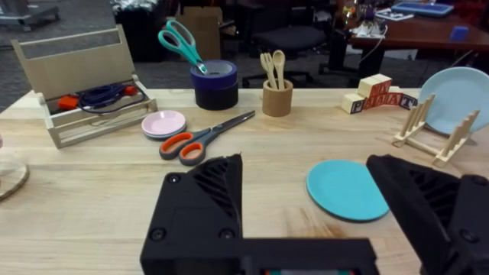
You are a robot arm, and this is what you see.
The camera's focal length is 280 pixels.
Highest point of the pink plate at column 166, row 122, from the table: 18 millimeters
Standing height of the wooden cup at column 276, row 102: 56 millimeters
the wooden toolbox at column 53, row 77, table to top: 112 millimeters
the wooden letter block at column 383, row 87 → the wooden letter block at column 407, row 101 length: 63 millimeters
